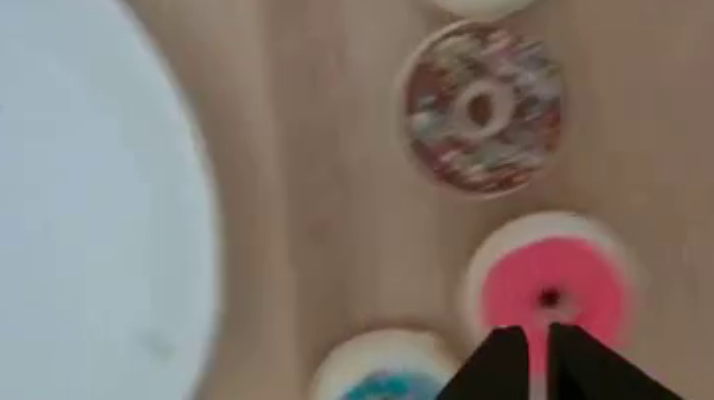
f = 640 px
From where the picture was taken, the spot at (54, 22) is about 19.0 centimeters away.
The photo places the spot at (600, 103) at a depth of 18.0 centimeters.
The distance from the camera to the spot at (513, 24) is 18.0 centimeters.
